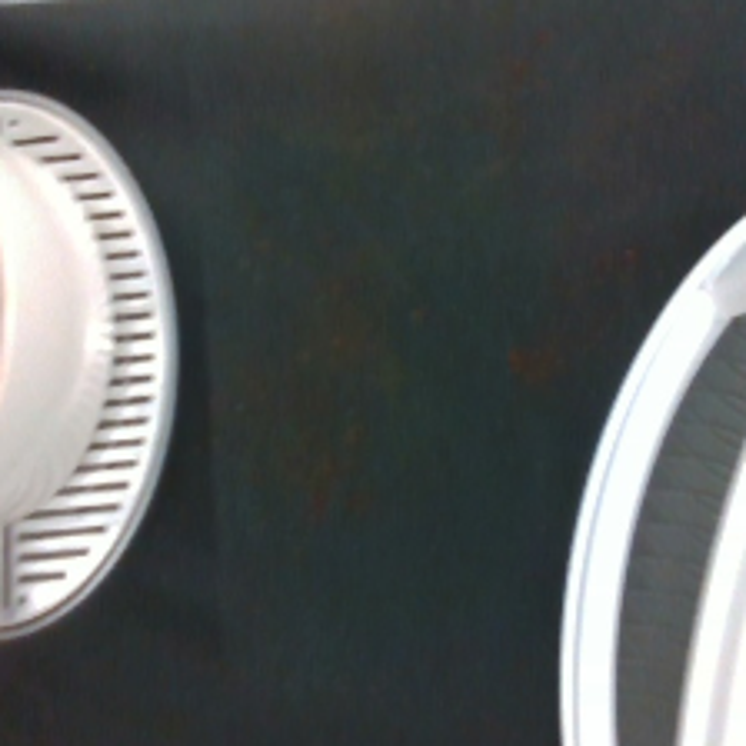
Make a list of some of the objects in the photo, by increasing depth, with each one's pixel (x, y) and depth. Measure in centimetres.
1. white round plastic object: [54, 318]; 28.9 cm
2. white slotted plastic disc: [88, 321]; 32.1 cm
3. white round plastic object: [711, 301]; 33.3 cm
4. white slotted plastic disc: [654, 617]; 34.1 cm

